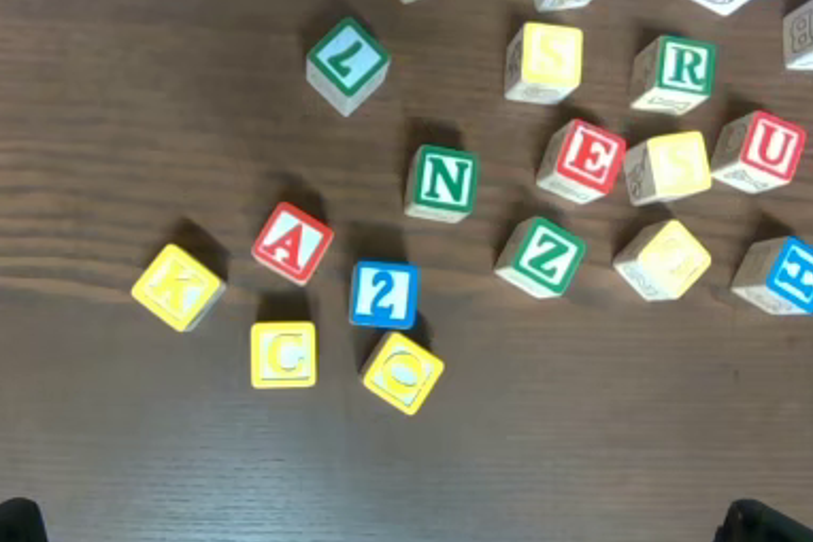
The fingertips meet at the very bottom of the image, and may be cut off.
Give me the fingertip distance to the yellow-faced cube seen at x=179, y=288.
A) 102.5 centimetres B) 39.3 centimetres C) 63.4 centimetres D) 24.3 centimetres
D)
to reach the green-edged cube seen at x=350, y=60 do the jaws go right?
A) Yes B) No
B)
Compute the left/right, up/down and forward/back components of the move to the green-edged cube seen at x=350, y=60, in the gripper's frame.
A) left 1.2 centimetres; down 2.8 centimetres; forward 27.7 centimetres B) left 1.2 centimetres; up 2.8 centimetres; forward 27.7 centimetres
B)
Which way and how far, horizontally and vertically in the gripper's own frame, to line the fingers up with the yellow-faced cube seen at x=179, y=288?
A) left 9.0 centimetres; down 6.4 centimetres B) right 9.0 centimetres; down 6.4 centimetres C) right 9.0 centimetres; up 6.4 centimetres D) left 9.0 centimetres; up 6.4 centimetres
A)
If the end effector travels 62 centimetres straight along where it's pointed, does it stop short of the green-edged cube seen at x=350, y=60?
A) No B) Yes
A)
